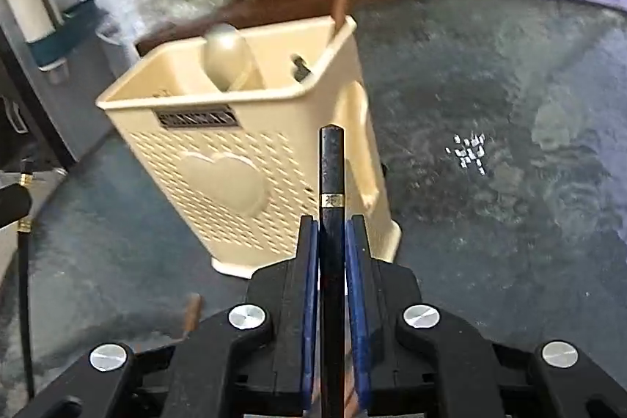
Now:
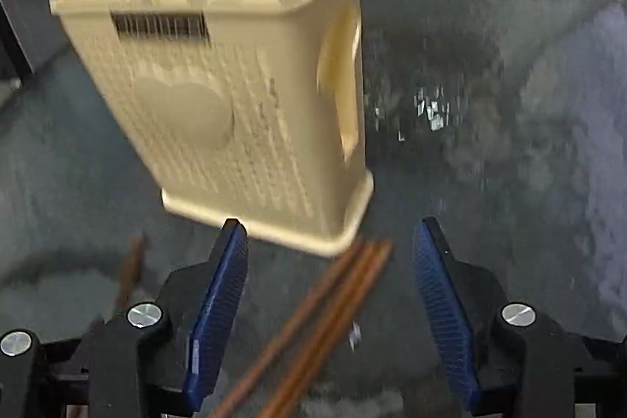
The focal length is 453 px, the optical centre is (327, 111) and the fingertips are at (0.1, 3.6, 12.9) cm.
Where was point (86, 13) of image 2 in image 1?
[128, 109]
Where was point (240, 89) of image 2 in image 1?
[270, 162]
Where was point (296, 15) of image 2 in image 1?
[309, 95]
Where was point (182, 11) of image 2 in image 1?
[214, 101]
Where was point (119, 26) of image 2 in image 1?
[160, 118]
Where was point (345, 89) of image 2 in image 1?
[360, 153]
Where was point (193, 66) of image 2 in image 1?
[228, 146]
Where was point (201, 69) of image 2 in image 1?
[235, 148]
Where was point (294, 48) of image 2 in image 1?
[311, 123]
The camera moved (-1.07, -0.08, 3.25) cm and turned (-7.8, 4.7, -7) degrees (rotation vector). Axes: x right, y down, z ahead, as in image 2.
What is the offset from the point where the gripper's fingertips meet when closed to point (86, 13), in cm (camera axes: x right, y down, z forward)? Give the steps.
Same point in image 1: (128, 109)
Lens distortion: too large to triangulate
Depth ≈ 18.2 cm
Right of the camera ≈ -11.0 cm
Down from the camera ≈ -4.5 cm
From the fingertips = (right, down, depth) - fingertips = (-11.0, -4.5, 18.2) - (0.1, 3.6, 12.9) = (-11.1, -8.1, 5.3) cm
If I closed now, would that point be between the fingertips? no
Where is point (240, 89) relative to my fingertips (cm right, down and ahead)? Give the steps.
Same point in image 1: (270, 162)
Lens distortion: small
With the camera's turn undone = (270, 162) rotated by (7.8, -4.7, 7) degrees = (230, 91)
Parallax in x = 230 - 240 = -10 px
Pixels from centre = 230 - 327 = -97 px
Depth = (focal length * move right - pixels from centre * move ahead) / parallax = (453 * (-1.07) - (-97) * 3.25) / (-10) = (-484.71 - (-315.25)) / (-10) = -169.46 / (-10) = 16.9 cm
Right of the camera = (x - centre x) * depth / focal length = (240 - 327) * 16.9 / 453 = -3.2 cm
Down from the camera = (y - centre y) * depth / focal length = (89 - 111) * 16.9 / 453 = -0.8 cm
From the fingertips = (right, down, depth) - fingertips = (-3.2, -0.8, 16.9) - (0.1, 3.6, 12.9) = (-3.3, -4.4, 4.0) cm
If I closed now, would that point be between the fingertips? no
